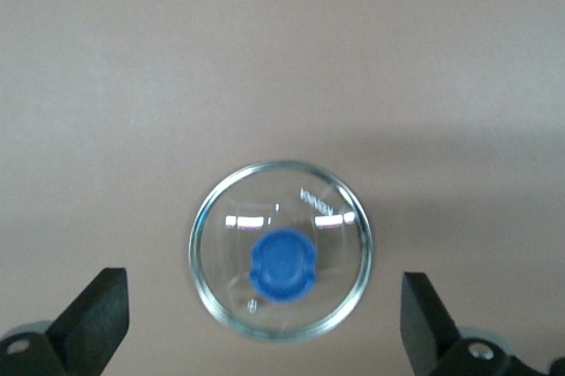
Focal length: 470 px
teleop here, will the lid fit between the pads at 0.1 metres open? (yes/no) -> no
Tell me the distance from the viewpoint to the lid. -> ~0.386 metres
